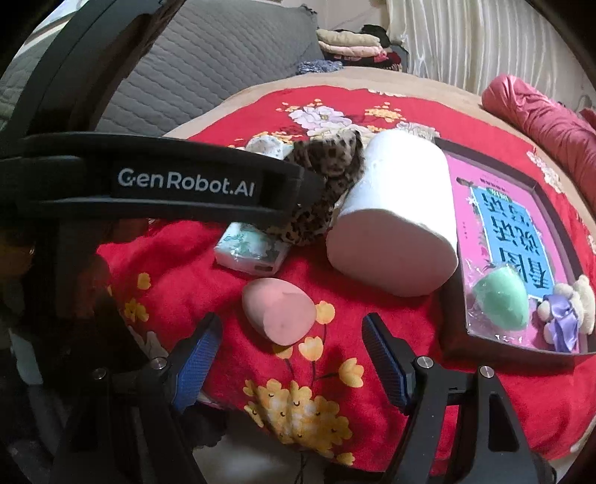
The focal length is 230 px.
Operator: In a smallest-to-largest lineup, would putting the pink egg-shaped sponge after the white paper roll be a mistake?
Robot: yes
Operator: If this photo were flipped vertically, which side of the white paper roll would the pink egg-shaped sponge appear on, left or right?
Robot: left
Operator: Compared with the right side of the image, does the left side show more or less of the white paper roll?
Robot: less
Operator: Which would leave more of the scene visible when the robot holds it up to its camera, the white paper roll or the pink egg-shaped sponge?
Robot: the pink egg-shaped sponge
